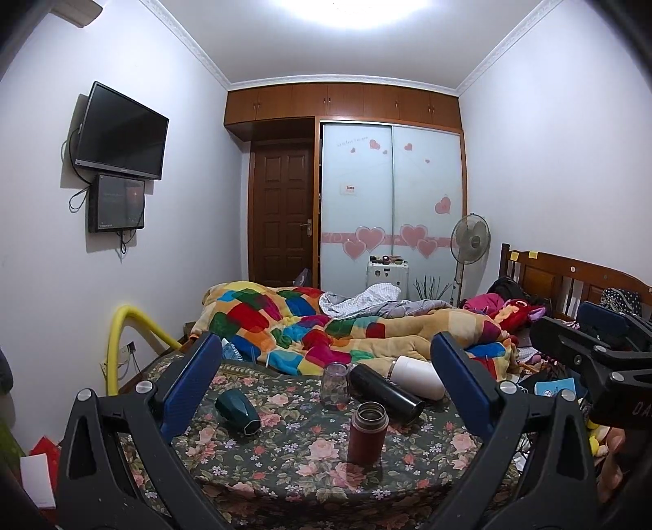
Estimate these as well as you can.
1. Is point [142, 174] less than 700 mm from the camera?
no
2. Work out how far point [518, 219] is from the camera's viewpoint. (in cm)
The depth is 144.5 cm.
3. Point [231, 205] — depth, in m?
It's 2.790 m away.
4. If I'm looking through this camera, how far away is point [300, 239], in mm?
3093 mm, roughly.
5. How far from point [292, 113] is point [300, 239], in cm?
~151.1 cm
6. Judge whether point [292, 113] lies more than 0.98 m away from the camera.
yes
